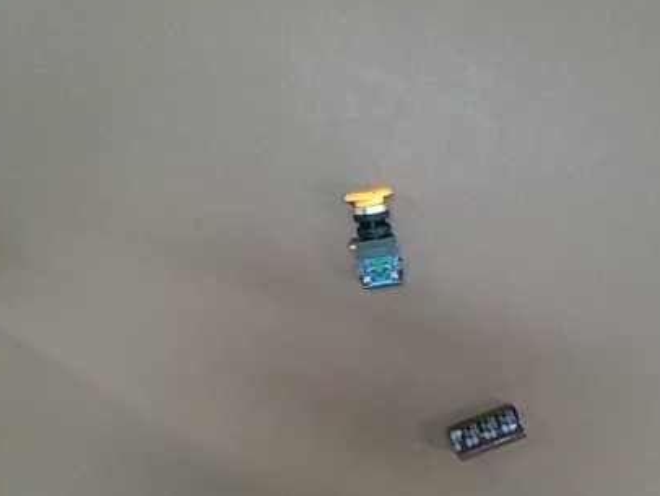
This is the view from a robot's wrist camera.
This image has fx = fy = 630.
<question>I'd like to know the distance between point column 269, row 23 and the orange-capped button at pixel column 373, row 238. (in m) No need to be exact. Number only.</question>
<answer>0.20</answer>
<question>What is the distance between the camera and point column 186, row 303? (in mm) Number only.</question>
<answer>567</answer>
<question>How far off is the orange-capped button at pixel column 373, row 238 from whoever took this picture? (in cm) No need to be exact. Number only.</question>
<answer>52</answer>
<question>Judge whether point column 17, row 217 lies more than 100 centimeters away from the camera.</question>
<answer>no</answer>
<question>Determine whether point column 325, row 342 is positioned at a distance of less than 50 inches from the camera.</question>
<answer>yes</answer>
